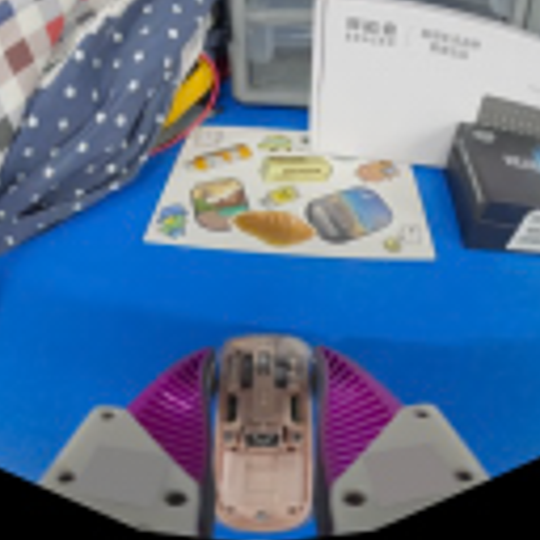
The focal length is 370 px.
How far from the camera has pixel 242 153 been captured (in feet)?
1.040

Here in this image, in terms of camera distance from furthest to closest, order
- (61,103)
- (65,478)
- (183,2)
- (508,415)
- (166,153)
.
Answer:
(166,153), (183,2), (61,103), (508,415), (65,478)

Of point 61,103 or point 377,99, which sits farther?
point 377,99

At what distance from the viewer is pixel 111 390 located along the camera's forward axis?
0.199 metres

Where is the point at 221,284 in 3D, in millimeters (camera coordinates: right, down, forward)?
(-32, 10, 243)

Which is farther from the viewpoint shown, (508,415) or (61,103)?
(61,103)

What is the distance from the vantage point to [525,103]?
0.230 m

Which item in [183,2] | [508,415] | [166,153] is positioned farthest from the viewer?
[166,153]

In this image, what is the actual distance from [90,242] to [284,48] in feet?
0.798

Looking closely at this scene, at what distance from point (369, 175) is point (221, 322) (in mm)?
175

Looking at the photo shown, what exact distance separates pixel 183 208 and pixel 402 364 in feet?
0.640

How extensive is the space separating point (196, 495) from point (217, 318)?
0.158 m

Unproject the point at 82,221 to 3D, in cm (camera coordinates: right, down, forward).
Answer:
(-15.5, -3.6, 27.6)

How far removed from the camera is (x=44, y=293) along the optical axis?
23.7cm

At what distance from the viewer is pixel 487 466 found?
160mm

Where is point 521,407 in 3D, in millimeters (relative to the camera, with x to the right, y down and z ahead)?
(157, 95, 179)

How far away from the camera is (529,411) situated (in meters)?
0.176

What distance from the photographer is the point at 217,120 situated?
35.2cm

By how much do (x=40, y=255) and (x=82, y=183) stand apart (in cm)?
6.9

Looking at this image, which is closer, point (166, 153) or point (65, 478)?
point (65, 478)

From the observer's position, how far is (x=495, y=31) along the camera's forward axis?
7.57 inches

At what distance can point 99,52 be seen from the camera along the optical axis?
0.217m

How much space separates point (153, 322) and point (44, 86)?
0.184 metres
